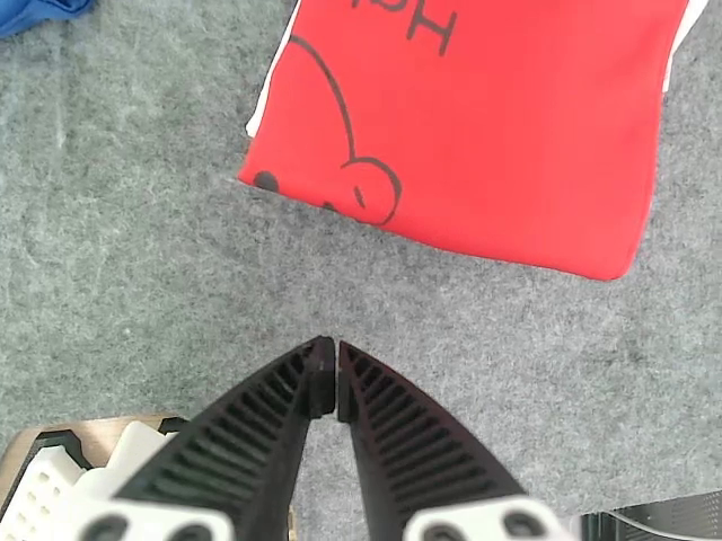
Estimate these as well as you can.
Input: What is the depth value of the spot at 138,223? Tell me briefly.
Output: Close to 23.4 cm.
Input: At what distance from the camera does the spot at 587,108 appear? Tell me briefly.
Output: 18.4 cm, roughly.
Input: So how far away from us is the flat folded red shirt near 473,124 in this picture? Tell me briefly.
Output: Roughly 18.2 cm from the viewpoint.
